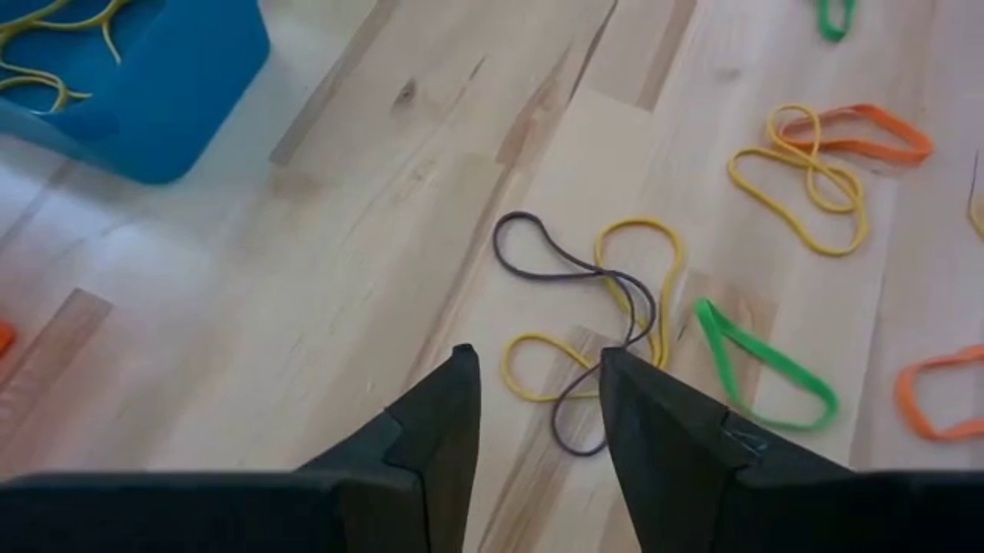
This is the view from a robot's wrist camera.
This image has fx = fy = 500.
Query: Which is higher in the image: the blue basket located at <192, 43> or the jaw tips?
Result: the blue basket located at <192, 43>
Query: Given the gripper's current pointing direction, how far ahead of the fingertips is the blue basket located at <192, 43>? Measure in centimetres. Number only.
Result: 15
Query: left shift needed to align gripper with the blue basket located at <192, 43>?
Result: yep
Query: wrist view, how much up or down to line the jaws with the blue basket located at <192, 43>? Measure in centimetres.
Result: up by 8
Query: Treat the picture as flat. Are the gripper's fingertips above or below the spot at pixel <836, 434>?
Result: above
